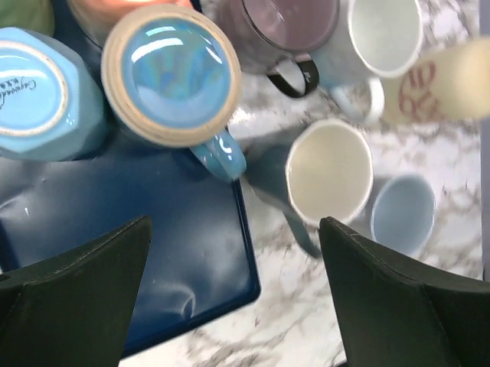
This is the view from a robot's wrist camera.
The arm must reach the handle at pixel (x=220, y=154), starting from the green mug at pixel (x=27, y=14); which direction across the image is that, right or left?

right

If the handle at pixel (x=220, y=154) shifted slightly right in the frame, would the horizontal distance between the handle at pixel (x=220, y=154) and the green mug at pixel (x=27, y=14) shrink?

no

